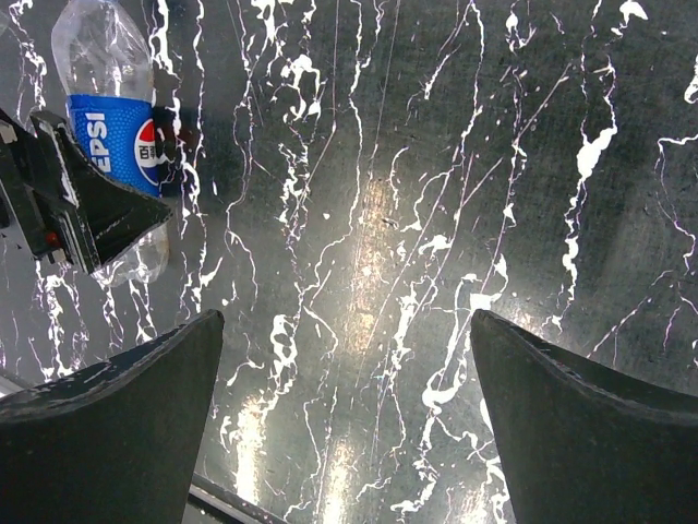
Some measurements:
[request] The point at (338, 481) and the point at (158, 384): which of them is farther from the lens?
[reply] Looks like the point at (338, 481).
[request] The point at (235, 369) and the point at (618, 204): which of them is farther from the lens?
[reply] Looks like the point at (235, 369).
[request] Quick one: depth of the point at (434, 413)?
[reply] 0.31m or so.
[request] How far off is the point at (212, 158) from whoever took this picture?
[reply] The camera is 0.34m from the point at (212, 158).
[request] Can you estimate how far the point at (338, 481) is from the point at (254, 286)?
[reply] About 0.18m.
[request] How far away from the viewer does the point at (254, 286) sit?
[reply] The depth is 0.35m.
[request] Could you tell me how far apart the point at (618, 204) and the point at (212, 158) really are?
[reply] 0.28m or so.
